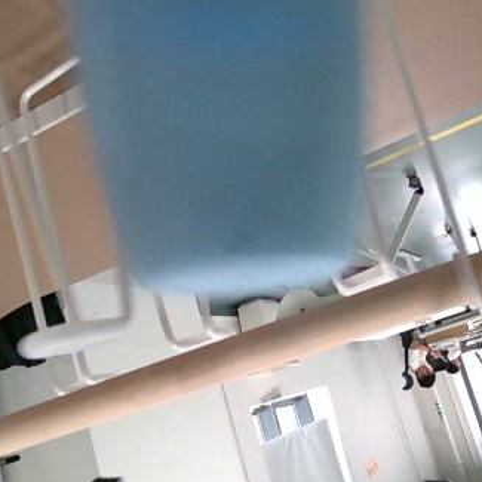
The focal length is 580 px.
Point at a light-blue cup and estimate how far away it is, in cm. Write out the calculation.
Location: (215, 24)
Edges: (88, 107), (359, 102)
Size in the image = √((359 − 88)² + (107 − 102)²) = 271 px
Physical size ≈ 6.4 cm
Depth = focal length × physical size / size in the image = 580 × 6.4 / 271 = 13.7 cm
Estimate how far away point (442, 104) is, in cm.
45.3
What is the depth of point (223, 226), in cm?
12.8
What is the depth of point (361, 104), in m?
0.14
